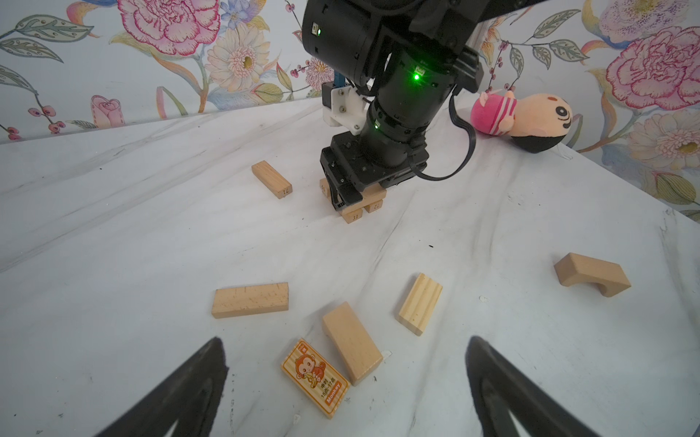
[INFO] camera depth of the plain wood block at pixel [343, 328]: 9.1 inches
[INFO] the plain wood block at pixel [343, 328] breadth: 1.2 inches
